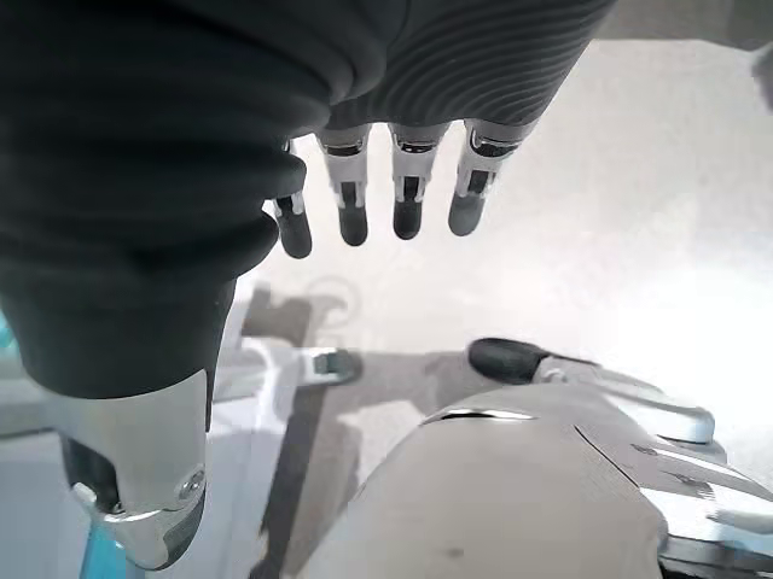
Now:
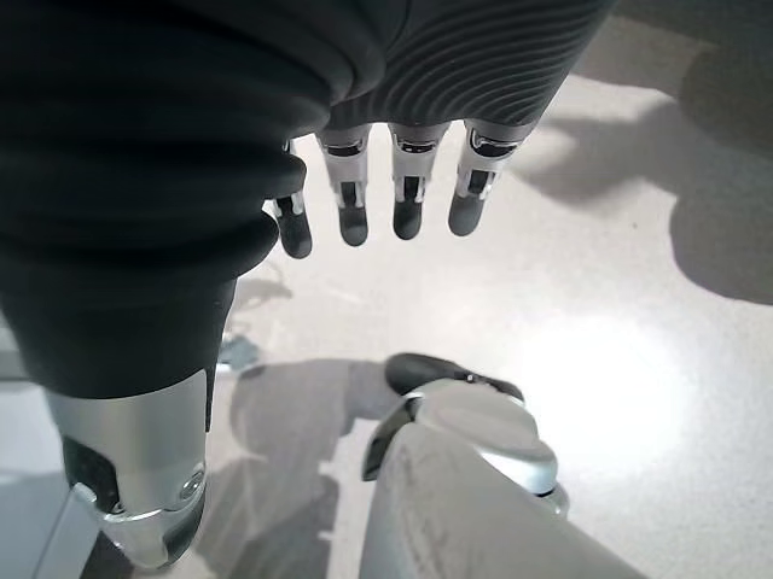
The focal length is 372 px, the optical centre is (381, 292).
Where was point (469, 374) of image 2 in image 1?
[549, 355]
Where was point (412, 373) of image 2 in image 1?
[493, 358]
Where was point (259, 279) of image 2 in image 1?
[344, 296]
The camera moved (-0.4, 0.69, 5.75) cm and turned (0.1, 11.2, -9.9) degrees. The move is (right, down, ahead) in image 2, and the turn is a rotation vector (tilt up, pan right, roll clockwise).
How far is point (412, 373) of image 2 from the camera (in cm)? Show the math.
Match in image 1: (493, 358)
Lens distortion: small
With the camera's turn undone = (493, 358) rotated by (-0.1, -11.2, 9.9) degrees = (405, 368)
Parallax in x = 405 - 412 = -7 px, too small to triangulate
Estimated depth ≈ 51.6 cm
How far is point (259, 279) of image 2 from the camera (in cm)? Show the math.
Match in image 1: (344, 296)
Lens distortion: small
With the camera's turn undone = (344, 296) rotated by (-0.1, -11.2, 9.9) degrees = (268, 284)
Parallax in x = 268 - 259 = 9 px, too small to triangulate
Estimated depth ≈ 54.8 cm
